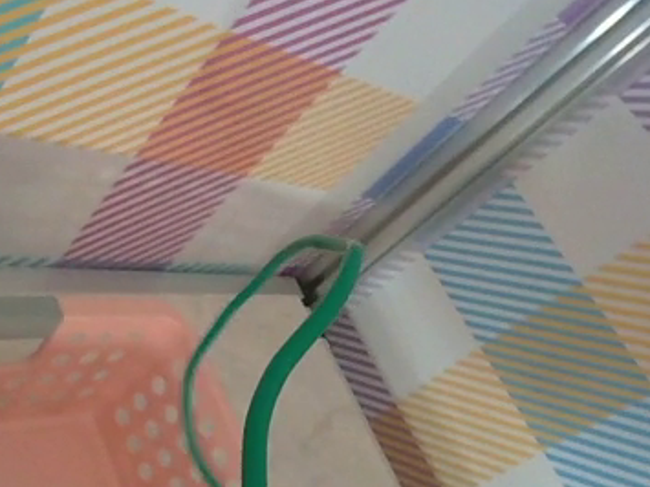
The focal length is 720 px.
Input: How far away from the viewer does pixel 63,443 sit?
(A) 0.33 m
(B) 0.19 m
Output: A
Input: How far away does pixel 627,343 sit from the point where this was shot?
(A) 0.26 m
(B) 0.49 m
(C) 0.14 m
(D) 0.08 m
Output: B
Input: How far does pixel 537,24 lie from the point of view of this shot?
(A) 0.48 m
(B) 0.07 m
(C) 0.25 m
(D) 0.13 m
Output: A
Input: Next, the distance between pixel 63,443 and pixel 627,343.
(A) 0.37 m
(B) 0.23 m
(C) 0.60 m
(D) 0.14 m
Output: A
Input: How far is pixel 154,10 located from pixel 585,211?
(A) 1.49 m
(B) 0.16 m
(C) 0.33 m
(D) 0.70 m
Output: C
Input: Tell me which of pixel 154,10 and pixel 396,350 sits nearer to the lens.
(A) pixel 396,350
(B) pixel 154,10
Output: B
